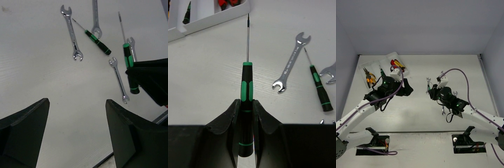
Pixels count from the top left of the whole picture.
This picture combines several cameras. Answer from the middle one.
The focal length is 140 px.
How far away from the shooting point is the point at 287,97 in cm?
29.2

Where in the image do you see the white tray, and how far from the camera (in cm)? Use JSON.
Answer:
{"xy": [205, 21], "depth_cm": 39.6}

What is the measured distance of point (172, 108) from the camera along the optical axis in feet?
1.178

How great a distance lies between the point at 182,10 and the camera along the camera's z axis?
0.475 metres

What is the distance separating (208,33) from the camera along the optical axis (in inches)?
16.20

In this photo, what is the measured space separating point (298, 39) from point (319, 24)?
6.2cm

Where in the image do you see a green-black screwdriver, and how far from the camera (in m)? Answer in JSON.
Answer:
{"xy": [248, 87], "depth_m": 0.136}

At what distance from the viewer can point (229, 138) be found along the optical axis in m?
0.065

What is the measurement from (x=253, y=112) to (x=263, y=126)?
1.32 inches

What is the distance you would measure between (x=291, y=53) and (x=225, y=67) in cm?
16.7

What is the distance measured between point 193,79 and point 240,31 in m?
0.185

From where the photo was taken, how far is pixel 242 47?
36.2 centimetres

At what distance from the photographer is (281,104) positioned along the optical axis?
0.953 feet

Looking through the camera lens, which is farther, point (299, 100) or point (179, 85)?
point (179, 85)

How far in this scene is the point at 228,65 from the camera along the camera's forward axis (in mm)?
355

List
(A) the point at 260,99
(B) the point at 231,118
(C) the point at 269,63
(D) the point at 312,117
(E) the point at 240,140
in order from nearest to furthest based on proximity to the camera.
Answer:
(B) the point at 231,118 → (E) the point at 240,140 → (D) the point at 312,117 → (A) the point at 260,99 → (C) the point at 269,63

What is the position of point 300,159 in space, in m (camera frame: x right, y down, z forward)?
(0.010, 0.016, 0.029)

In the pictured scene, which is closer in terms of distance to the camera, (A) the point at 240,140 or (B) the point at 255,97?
(A) the point at 240,140

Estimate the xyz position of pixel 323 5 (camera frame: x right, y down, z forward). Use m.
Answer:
(0.175, -0.190, 0.338)
